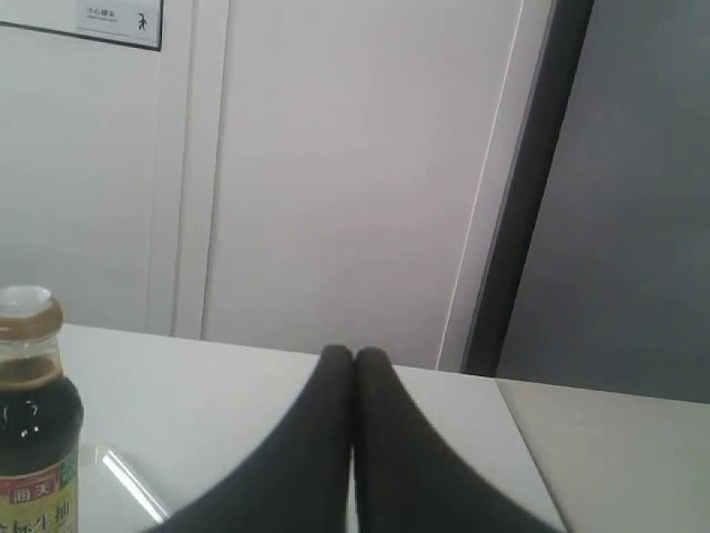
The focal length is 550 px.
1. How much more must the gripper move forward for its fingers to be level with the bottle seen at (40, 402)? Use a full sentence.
Along the gripper's pointing direction, the bottle seen at (40, 402) lies ahead of the fingertips by 17.9 centimeters.
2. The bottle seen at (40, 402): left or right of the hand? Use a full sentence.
In the photo, the bottle seen at (40, 402) is found to the left of the gripper.
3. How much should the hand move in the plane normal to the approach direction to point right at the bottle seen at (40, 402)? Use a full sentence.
In the gripper's own frame, pointing the fingers straight at the bottle seen at (40, 402) calls for a shift of 18.6 centimeters left and 13.5 centimeters down.
